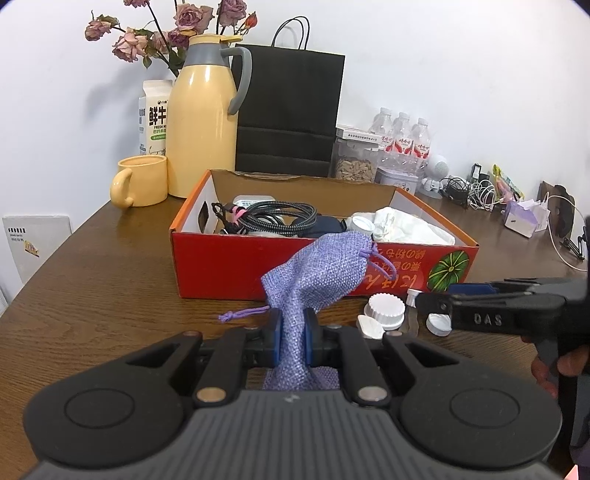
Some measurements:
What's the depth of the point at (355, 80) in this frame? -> 64.3 centimeters
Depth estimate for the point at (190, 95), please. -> 40.1 centimeters
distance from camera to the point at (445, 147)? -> 76.1 centimeters
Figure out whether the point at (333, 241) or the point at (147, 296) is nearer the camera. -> The point at (333, 241)
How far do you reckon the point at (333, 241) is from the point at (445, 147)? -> 82.3 centimeters
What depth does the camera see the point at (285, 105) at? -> 56.5 centimeters
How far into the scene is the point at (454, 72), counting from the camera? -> 63.6 centimeters
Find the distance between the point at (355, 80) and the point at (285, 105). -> 24.5 centimeters
